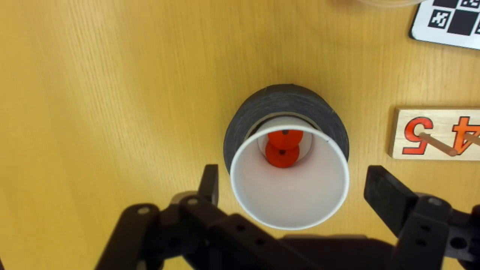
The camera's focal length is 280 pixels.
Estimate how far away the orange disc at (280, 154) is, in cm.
31.4
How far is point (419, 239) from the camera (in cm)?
8.6
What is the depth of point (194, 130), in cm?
32.4
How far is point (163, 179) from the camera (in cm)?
35.1
